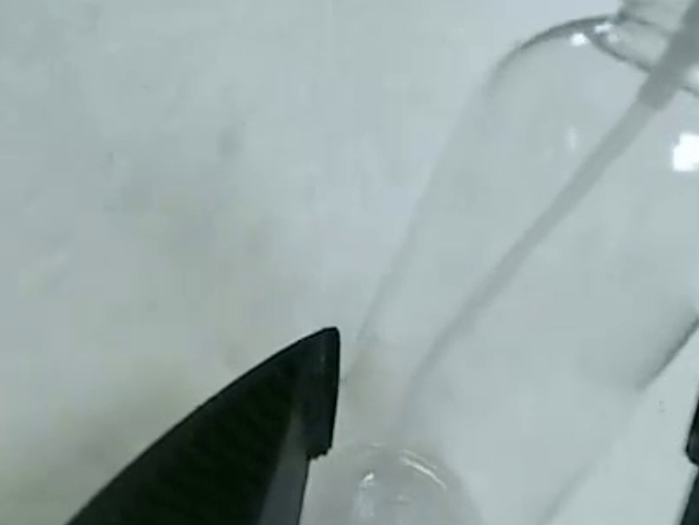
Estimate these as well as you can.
how far apart the spot at [241, 367] and the spot at [6, 487]
Answer in centimeters. -> It's about 4.8 centimetres.
Out of the spot at [241, 367] and the spot at [237, 506], which one is the farther away? -> The farther one is the spot at [241, 367].
Which sits further from the lens, the spot at [6, 487] or the spot at [49, 54]? -> The spot at [49, 54] sits farther back.
